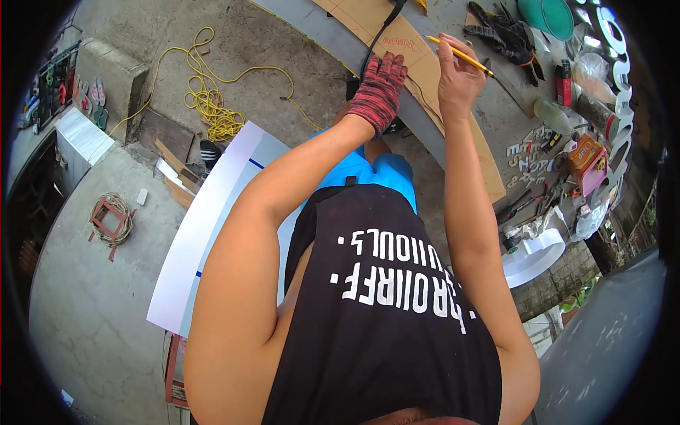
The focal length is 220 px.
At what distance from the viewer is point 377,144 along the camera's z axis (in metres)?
1.10

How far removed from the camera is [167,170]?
41.45 inches

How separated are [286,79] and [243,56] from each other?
0.31 meters

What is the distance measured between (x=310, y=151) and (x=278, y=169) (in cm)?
6.0

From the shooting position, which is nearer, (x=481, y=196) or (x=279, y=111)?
(x=481, y=196)

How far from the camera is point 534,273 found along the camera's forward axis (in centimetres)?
110.9

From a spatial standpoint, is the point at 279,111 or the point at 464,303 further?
the point at 279,111

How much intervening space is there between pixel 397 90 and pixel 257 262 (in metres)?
0.39

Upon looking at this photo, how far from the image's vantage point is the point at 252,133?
121.5 centimetres

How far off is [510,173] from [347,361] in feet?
2.48

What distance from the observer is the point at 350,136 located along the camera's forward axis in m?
0.35

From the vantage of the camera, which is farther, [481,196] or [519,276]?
[519,276]

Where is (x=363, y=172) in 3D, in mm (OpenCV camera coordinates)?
(60, -104, 580)

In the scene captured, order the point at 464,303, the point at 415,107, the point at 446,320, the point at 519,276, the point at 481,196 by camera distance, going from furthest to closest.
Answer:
1. the point at 519,276
2. the point at 415,107
3. the point at 481,196
4. the point at 464,303
5. the point at 446,320

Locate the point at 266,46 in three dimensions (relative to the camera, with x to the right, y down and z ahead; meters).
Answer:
(-0.408, -0.895, 0.887)

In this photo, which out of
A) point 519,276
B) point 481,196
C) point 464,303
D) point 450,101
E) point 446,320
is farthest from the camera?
point 519,276

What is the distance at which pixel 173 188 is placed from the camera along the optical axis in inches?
44.52

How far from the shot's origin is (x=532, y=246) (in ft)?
2.74

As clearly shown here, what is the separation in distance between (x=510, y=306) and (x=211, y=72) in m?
1.60

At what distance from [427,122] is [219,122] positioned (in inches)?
51.67

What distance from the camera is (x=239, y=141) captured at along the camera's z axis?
3.681 feet

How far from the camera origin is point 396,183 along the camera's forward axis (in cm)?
57.8

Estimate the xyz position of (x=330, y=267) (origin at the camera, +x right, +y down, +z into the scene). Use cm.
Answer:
(-1.3, 6.4, 24.1)
